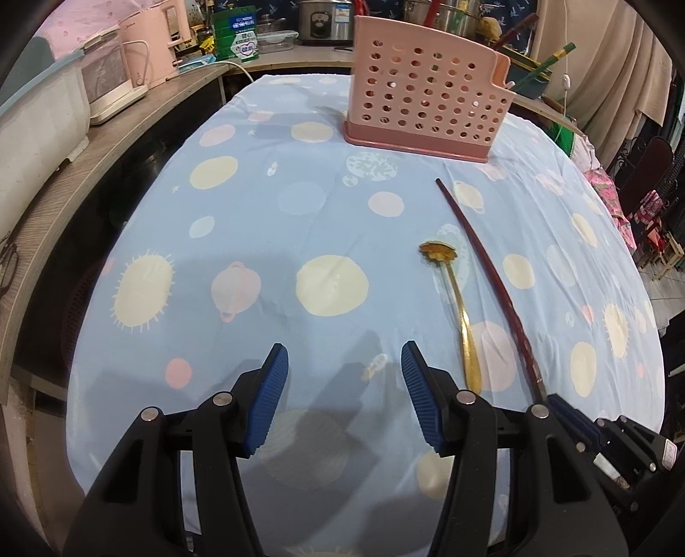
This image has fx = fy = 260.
measured depth of the spot at pixel (418, 399):
9.1 cm
range to the spot at pixel (457, 361):
14.6 cm
camera depth of the spot at pixel (169, 197):
21.0 cm
d(the spot at pixel (169, 197), the spot at pixel (457, 361)):
28.2 cm
the spot at pixel (428, 207) camera depth:
21.5 cm
the spot at pixel (245, 226) depth from viewpoint:
19.2 cm
sensor-to-spot at pixel (243, 402) distance:
7.6 cm
camera-to-spot at pixel (147, 378) distance:
12.6 cm
